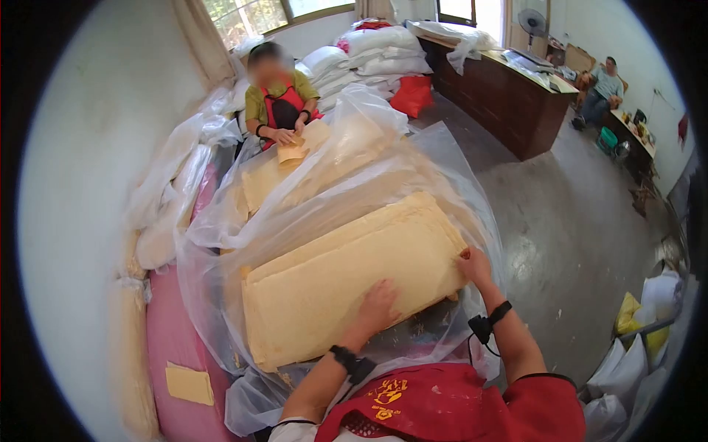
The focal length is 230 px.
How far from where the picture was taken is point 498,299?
16.45 inches

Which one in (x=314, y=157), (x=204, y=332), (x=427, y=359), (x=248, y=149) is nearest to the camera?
(x=427, y=359)

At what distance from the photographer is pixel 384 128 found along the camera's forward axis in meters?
0.93

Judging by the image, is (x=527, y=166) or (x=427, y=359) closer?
(x=427, y=359)

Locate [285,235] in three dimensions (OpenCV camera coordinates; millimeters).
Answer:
(-279, 42, 797)

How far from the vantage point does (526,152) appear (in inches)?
55.83

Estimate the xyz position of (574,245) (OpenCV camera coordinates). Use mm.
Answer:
(1438, 139, 1004)

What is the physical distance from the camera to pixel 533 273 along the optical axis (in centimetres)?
100.7

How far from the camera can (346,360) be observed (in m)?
0.42

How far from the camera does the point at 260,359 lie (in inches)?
21.48

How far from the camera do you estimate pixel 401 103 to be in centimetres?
174.7

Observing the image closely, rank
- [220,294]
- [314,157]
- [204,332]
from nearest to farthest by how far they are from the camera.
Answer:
[204,332], [220,294], [314,157]

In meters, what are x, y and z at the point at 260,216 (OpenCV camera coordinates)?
(-0.375, -0.029, 0.780)

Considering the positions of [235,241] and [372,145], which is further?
[372,145]

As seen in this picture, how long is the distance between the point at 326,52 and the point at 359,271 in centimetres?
198.6

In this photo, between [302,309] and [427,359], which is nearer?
[427,359]

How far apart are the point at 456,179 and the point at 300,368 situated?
0.85 meters

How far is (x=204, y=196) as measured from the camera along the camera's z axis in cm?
93.3

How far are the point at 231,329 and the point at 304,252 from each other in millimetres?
396

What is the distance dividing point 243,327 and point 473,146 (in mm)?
1996

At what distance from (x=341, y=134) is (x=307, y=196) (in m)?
0.31

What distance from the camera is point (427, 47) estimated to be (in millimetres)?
1641

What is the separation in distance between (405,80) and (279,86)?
4.792 feet
